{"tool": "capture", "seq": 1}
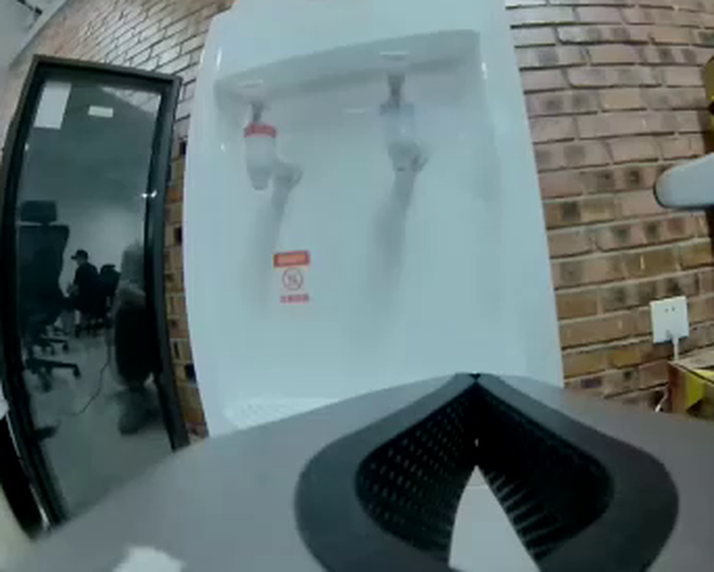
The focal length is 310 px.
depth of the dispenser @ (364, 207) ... 25.2 cm
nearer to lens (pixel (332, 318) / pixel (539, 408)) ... pixel (539, 408)
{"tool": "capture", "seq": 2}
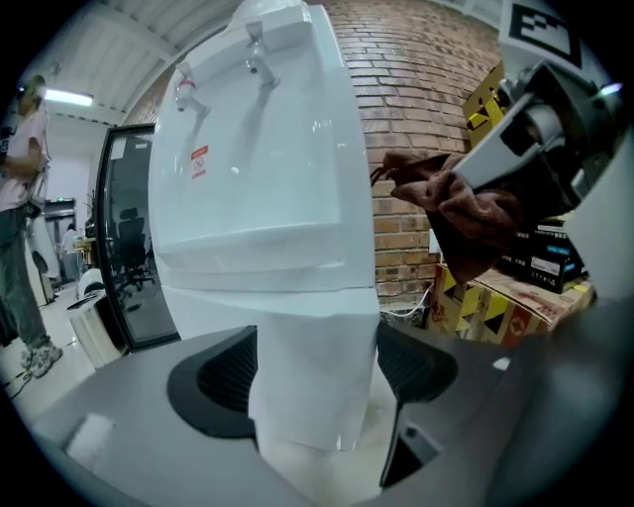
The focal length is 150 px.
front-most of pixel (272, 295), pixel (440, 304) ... pixel (272, 295)
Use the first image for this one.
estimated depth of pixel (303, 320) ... 27.6 cm
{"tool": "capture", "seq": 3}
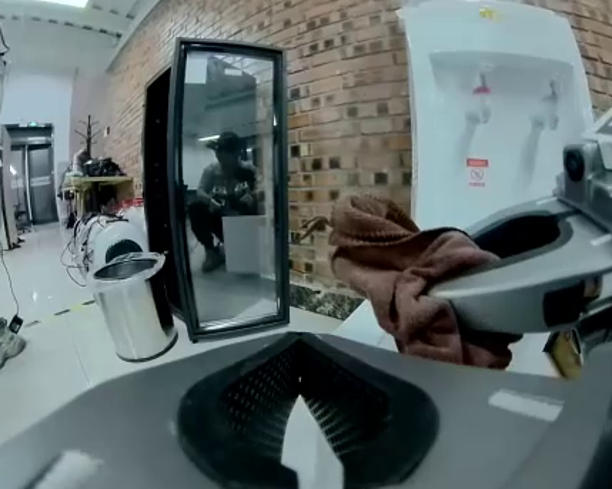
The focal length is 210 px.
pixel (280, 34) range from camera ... 69.0 cm
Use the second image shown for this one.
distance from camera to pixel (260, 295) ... 13.2 cm
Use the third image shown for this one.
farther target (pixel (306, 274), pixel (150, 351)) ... pixel (306, 274)
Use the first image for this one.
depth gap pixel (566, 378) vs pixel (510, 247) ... 34.4 cm
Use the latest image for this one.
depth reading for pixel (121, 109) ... 155.7 cm
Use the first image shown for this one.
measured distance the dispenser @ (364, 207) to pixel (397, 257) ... 4.9 cm
